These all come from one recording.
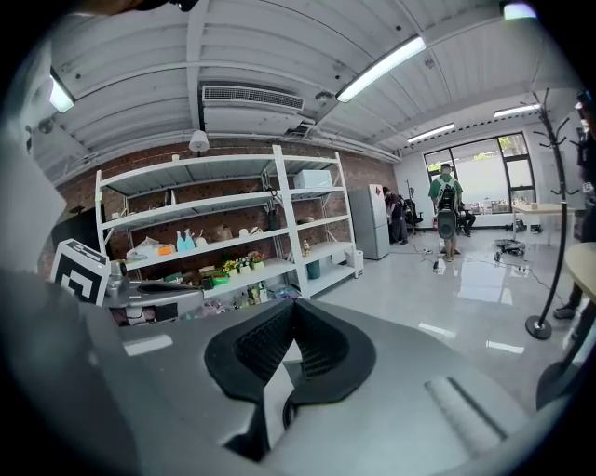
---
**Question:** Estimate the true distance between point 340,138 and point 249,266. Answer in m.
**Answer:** 2.56 meters

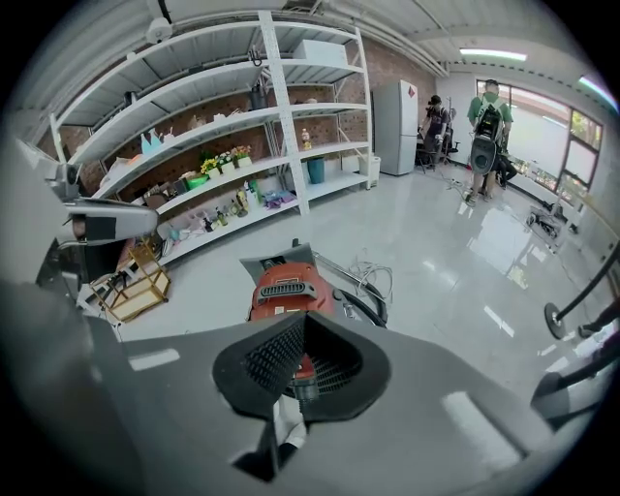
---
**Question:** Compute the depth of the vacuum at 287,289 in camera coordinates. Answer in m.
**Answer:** 0.30 meters

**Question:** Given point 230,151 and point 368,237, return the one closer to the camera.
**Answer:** point 368,237

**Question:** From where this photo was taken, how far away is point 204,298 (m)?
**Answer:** 0.84 meters

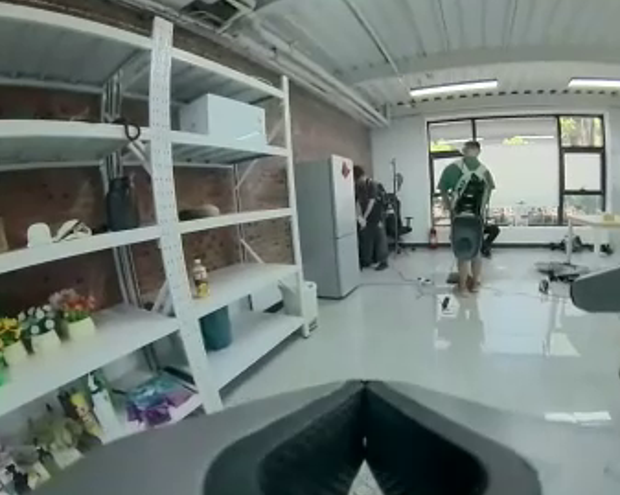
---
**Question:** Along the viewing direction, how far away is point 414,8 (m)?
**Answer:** 1.94 meters

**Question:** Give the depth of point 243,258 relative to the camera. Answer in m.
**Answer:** 2.28 meters

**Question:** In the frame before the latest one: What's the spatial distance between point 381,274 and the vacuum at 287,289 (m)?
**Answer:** 0.67 meters

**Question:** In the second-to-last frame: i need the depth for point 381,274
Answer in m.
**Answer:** 0.77 meters

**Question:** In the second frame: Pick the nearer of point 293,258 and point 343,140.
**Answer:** point 293,258

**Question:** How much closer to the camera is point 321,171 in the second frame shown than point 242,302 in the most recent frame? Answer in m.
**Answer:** 0.76 meters

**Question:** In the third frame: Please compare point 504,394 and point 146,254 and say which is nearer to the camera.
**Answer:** point 504,394

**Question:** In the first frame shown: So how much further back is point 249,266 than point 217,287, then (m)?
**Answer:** 0.33 meters

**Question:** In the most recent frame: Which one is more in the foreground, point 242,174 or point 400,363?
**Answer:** point 400,363

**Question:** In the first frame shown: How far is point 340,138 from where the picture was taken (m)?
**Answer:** 2.17 meters

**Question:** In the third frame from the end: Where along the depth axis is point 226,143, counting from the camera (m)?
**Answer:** 1.66 meters

